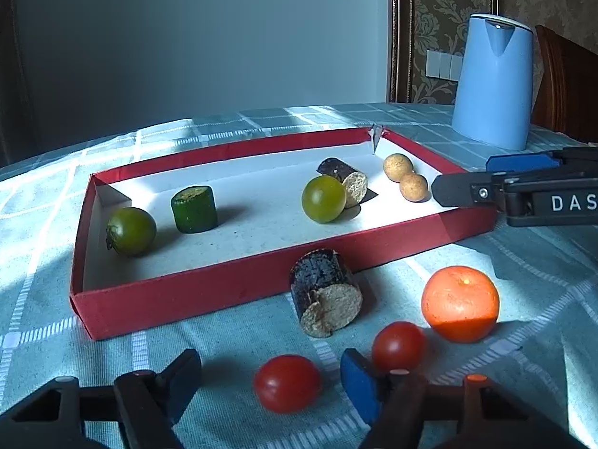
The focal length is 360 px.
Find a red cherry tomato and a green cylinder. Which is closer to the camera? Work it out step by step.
Red cherry tomato: pixel (287, 383), depth ≈ 14.1 cm
Green cylinder: pixel (193, 209), depth ≈ 25.1 cm
Comparison: 14.1 < 25.1
Closer: red cherry tomato
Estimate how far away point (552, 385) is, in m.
0.135
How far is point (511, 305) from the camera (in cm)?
19.0
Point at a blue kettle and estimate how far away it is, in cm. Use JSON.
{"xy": [492, 81], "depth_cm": 44.7}
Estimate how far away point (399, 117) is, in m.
0.593
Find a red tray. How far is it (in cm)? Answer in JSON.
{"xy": [209, 280], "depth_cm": 18.2}
